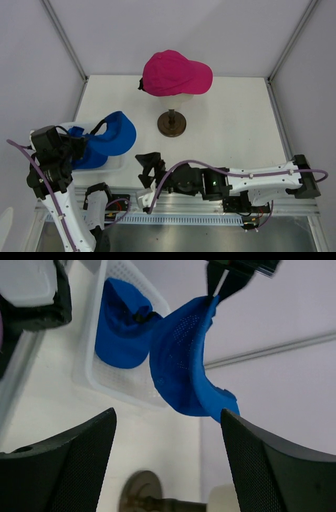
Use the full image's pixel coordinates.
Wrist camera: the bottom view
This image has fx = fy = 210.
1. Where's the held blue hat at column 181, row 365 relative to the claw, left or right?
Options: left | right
right
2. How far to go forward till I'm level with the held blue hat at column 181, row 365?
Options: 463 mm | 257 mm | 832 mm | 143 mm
143 mm
